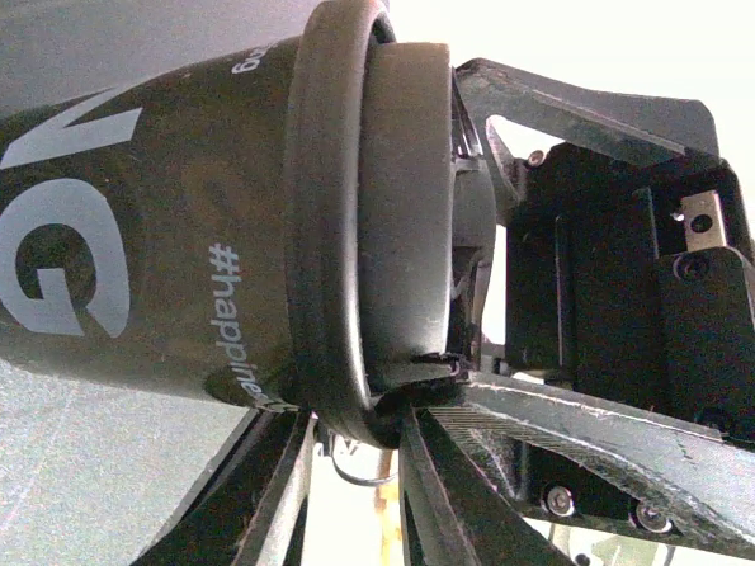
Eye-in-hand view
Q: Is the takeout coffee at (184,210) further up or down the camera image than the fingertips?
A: up
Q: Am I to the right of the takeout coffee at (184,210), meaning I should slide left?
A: yes
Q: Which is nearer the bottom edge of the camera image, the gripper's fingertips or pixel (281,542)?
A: pixel (281,542)
